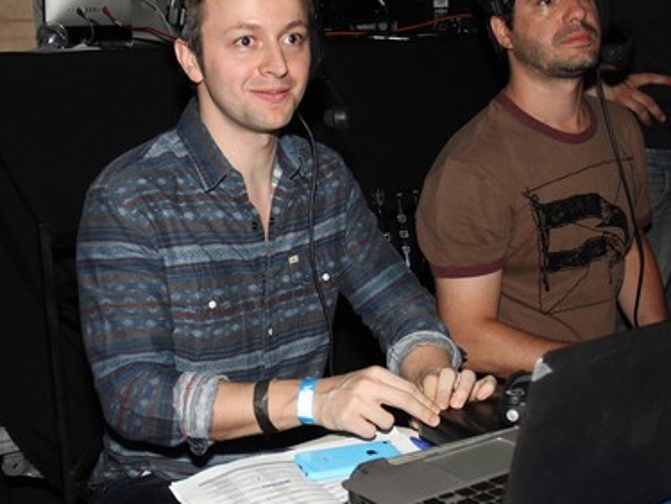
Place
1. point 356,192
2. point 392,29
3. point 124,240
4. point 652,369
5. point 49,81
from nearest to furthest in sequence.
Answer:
point 652,369, point 124,240, point 356,192, point 49,81, point 392,29

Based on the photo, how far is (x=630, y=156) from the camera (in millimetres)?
2187

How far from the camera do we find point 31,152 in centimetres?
223

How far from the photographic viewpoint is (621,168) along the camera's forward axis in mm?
2077

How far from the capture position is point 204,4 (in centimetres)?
166

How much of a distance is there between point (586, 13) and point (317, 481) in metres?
1.35

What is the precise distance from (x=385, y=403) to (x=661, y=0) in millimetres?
1688

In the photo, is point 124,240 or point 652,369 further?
point 124,240

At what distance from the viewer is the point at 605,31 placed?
2157mm

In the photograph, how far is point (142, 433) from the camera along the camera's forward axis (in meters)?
1.41

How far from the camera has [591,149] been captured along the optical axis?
6.85 feet

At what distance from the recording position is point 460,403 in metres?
1.34

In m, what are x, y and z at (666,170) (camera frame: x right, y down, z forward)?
(0.80, -0.19, 2.54)

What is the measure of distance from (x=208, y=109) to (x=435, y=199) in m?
0.50

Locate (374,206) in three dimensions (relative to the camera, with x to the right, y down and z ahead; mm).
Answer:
(100, -117, 2650)

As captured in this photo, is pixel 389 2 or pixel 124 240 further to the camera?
pixel 389 2

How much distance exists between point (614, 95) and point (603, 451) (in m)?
1.80

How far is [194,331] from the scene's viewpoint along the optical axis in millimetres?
1561

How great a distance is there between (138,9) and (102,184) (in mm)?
1228

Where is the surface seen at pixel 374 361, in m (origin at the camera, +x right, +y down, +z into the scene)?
(0.10, 0.29, 2.68)

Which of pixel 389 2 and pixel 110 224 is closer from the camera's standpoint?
pixel 110 224

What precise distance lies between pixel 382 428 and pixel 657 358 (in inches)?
17.8

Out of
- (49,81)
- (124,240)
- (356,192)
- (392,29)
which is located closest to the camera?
(124,240)
